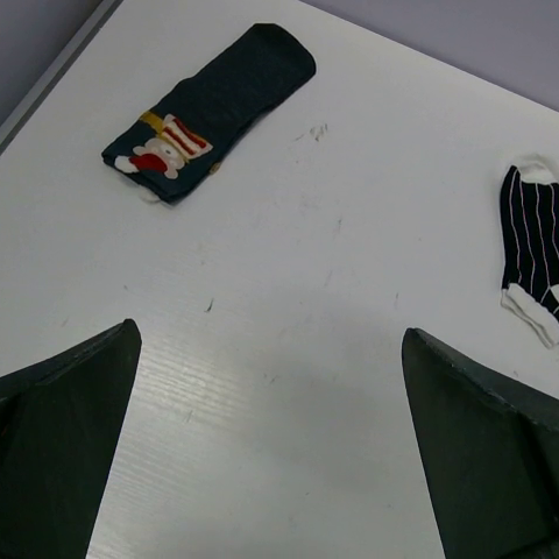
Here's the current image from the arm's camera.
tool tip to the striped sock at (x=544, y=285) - 0.383 metres
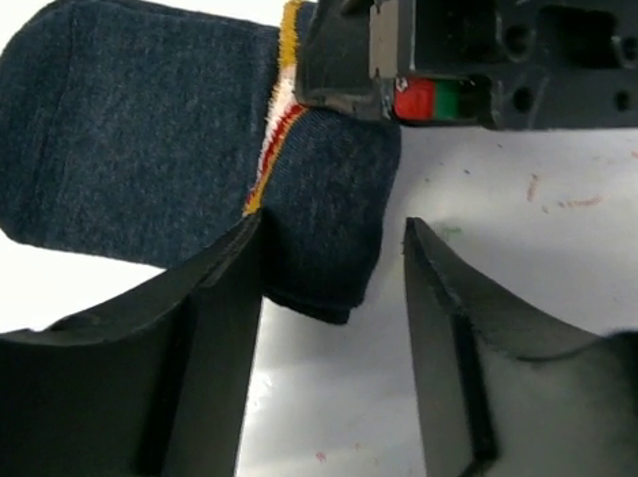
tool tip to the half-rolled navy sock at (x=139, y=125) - 0.071 metres
